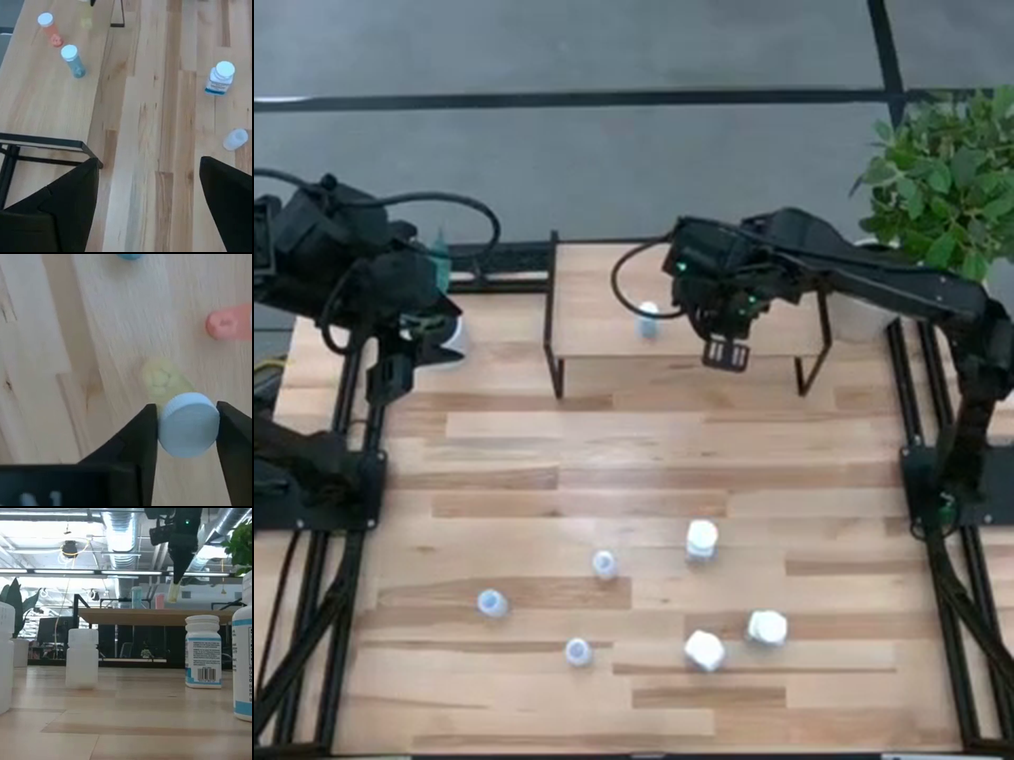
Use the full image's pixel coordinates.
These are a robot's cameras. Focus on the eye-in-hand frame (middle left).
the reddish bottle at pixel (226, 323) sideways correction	Right: 0.037 metres.
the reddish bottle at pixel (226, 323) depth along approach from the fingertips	0.076 metres.
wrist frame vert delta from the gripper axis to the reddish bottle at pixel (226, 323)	Up: 0.029 metres.
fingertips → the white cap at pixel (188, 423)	0.015 metres.
